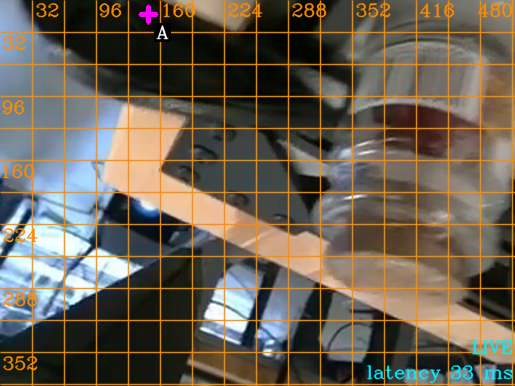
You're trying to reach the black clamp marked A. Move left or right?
left

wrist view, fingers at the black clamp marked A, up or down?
up

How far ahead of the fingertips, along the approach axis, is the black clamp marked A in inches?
0.7 in

